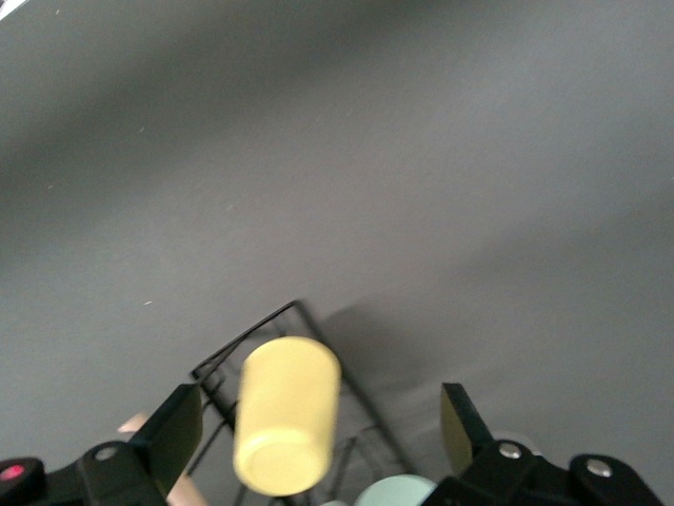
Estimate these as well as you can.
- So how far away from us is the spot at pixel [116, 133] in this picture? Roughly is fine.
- 387 mm
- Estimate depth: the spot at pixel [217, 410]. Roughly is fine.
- 413 mm
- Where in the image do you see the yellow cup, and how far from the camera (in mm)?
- [283, 427], 246 mm
